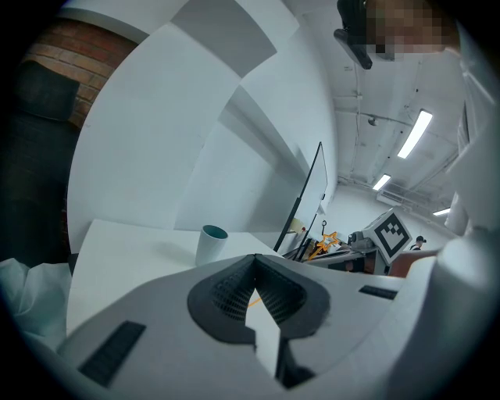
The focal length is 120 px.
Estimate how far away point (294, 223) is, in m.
0.955
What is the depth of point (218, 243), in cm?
29.8
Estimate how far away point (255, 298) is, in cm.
27.1
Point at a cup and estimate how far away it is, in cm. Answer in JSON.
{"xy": [212, 243], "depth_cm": 29.1}
